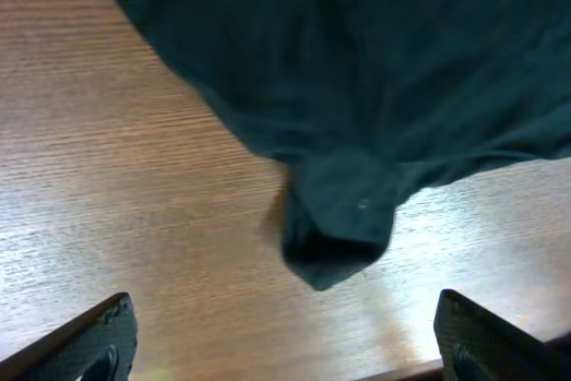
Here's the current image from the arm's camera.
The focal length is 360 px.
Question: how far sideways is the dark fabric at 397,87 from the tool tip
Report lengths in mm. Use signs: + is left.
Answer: -53

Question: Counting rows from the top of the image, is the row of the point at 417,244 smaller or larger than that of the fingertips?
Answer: smaller

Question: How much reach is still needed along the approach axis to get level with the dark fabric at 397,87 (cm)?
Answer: 10.1

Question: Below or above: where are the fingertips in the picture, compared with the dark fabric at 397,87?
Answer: below

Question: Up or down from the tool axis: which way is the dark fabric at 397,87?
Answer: up

